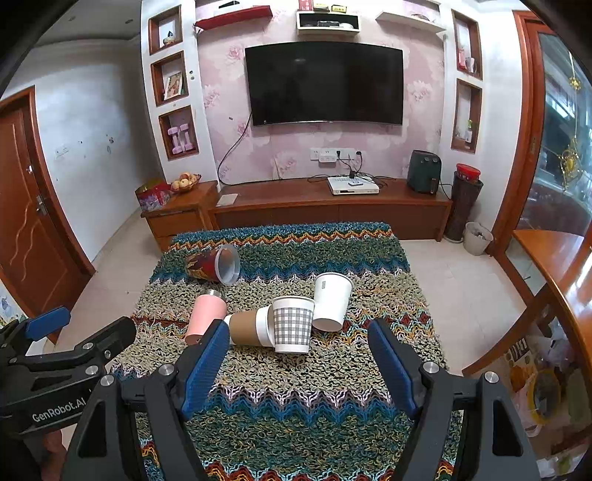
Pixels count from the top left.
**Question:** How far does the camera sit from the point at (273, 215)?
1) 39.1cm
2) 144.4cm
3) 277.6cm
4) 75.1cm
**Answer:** 2)

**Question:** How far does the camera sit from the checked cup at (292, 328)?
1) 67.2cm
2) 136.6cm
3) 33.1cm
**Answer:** 3)

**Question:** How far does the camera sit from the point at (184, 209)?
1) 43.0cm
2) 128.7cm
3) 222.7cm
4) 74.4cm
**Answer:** 2)

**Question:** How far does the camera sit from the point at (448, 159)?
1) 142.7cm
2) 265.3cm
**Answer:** 1)

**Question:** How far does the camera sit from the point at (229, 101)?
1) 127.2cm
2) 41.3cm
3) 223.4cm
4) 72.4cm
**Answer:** 1)

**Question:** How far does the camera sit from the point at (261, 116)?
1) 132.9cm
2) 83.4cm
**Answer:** 1)

